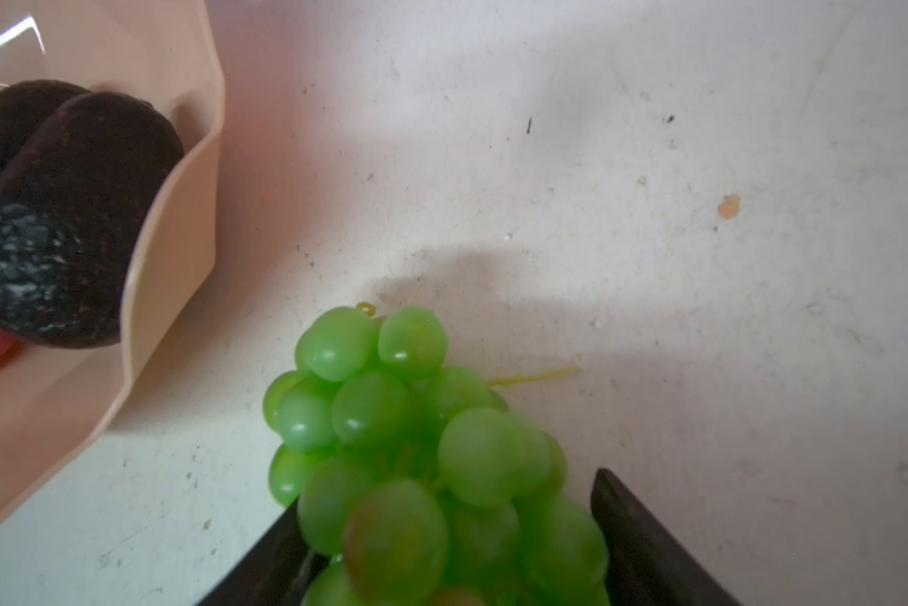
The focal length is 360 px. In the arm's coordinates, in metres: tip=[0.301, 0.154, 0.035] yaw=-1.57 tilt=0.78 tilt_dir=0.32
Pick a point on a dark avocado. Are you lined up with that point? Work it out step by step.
Dark avocado: pixel (63, 208)
Spot straight below the gripper: (456, 489)
Offset right in the picture ≈ -0.126 m
Offset up in the picture ≈ 0.078 m
Picture right, in the arm's axes = (cos(yaw), sin(yaw)) = (cos(-1.57), sin(-1.57)) = (0.001, -1.000)
Picture up, in the arm's axes = (-sin(yaw), cos(yaw)) = (1.000, 0.001)
Move = offset right * picture right + offset up * picture up = -0.126 * (0.001, -1.000) + 0.078 * (1.000, 0.001) = (0.078, 0.126) m
Target = tip + move = (0.301, 0.154) + (0.078, 0.126) = (0.379, 0.280) m
Distance to move = sqrt(0.078^2 + 0.126^2) = 0.148 m
Lined up (within 0.02 m)? 0.148 >= 0.02, so no
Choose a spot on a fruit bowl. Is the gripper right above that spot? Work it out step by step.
Fruit bowl: pixel (105, 31)
Spot straight below the gripper: (456, 489)
Offset right in the picture ≈ -0.173 m
Offset up in the picture ≈ 0.181 m
Picture right, in the arm's axes = (cos(yaw), sin(yaw)) = (cos(-1.57), sin(-1.57)) = (0.001, -1.000)
Picture up, in the arm's axes = (-sin(yaw), cos(yaw)) = (1.000, 0.001)
Move = offset right * picture right + offset up * picture up = -0.173 * (0.001, -1.000) + 0.181 * (1.000, 0.001) = (0.181, 0.173) m
Target = tip + move = (0.301, 0.154) + (0.181, 0.173) = (0.482, 0.327) m
Distance to move = sqrt(0.181^2 + 0.173^2) = 0.250 m
Lined up (within 0.02 m)? 0.250 >= 0.02, so no
